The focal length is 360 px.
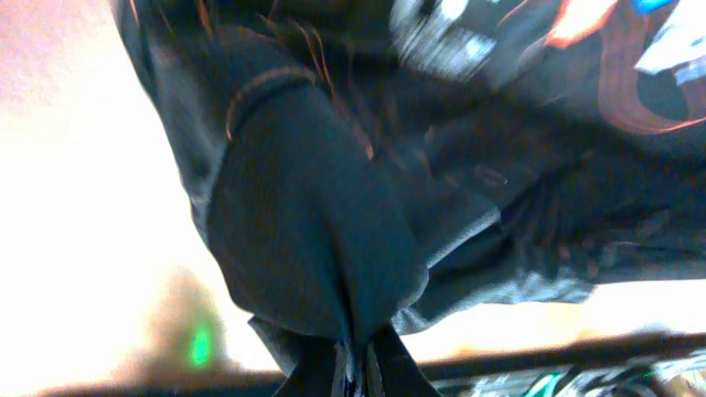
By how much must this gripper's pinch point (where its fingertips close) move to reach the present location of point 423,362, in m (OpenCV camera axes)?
(0.068, 0.129, 0.261)

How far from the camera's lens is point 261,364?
0.296m

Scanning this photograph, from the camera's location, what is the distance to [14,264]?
19.0 cm

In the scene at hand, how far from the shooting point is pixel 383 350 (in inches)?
2.75

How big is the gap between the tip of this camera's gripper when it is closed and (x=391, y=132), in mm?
134

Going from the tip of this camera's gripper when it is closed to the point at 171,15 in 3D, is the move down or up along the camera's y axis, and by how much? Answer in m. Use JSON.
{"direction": "up", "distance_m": 0.106}

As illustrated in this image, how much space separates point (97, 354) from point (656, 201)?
0.422m

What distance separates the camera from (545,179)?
253 mm

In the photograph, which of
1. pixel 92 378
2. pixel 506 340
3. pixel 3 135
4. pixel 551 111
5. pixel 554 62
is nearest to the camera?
pixel 3 135

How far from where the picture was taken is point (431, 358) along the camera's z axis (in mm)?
356

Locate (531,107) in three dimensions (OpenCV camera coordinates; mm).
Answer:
(110, -57, 223)

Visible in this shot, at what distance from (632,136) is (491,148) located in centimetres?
10.5

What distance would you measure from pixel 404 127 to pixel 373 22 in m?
0.060

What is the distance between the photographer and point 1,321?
0.210 meters

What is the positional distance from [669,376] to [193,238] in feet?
1.893

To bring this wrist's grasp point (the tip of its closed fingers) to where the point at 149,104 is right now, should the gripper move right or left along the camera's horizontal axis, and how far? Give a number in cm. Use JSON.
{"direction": "left", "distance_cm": 9.1}

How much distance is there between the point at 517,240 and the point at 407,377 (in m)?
0.236

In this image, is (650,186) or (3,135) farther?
(650,186)

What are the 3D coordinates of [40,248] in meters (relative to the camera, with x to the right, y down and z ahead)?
(-0.168, 0.026, 0.189)

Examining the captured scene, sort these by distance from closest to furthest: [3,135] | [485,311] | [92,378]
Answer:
[3,135] < [92,378] < [485,311]

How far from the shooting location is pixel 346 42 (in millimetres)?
173

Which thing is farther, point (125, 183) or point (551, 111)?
point (551, 111)

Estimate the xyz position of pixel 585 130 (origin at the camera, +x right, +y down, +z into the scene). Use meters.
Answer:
(0.154, -0.046, 0.239)

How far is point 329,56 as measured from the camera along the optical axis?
0.571 ft

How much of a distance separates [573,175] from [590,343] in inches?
11.24

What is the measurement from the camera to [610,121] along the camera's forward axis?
0.778ft

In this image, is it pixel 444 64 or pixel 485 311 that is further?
pixel 485 311
